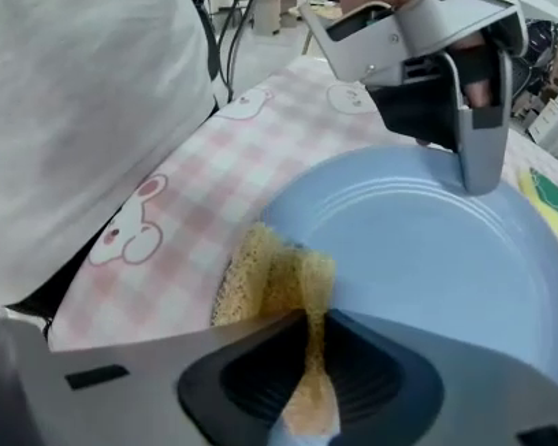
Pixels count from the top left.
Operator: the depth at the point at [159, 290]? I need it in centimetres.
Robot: 14.6
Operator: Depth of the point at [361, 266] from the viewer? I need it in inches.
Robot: 4.8
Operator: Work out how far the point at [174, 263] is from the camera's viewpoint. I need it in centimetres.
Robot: 15.4
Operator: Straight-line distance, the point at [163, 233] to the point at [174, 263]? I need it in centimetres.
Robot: 2.8
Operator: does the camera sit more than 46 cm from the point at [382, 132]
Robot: No.
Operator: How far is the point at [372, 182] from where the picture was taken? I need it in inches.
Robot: 5.0
